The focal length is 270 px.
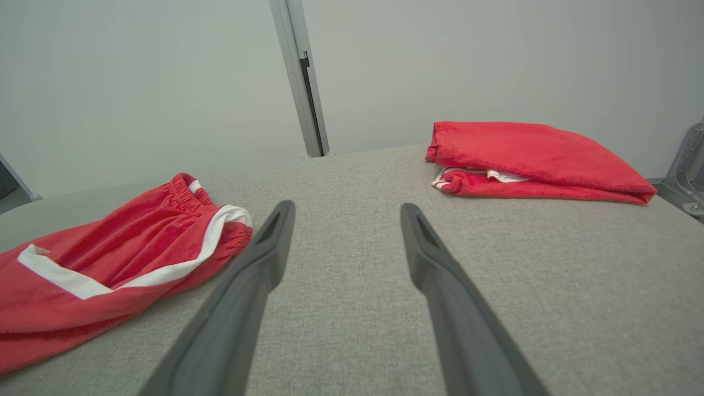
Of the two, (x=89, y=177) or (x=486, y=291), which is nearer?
(x=486, y=291)

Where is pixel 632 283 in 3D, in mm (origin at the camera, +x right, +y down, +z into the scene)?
(204, 66, 184)

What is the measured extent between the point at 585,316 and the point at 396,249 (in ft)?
0.443

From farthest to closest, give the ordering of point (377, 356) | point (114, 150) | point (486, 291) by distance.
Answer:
point (114, 150), point (486, 291), point (377, 356)

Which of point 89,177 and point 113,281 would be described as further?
point 89,177

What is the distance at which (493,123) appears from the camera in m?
0.378

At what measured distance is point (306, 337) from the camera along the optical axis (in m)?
0.181

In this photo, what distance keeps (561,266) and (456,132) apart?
0.223 meters

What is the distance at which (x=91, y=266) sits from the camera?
0.236 m

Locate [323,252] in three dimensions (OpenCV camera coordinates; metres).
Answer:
(-0.024, 0.053, 0.242)

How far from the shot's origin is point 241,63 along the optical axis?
0.639 m

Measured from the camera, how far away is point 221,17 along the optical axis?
590mm

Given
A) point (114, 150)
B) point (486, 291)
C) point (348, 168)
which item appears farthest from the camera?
point (114, 150)

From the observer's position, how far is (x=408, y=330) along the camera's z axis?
0.581 feet

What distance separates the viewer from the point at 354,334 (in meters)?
0.179

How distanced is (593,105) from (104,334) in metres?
0.973

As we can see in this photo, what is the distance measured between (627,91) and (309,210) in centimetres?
84.1

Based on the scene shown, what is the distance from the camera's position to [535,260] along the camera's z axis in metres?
0.211

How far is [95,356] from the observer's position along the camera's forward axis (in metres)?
0.188

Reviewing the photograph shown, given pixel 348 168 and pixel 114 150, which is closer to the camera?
pixel 348 168

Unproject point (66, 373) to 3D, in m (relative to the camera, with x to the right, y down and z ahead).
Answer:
(-0.205, 0.130, 0.179)

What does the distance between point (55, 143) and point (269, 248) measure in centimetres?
111.3

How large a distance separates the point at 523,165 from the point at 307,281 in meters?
0.252
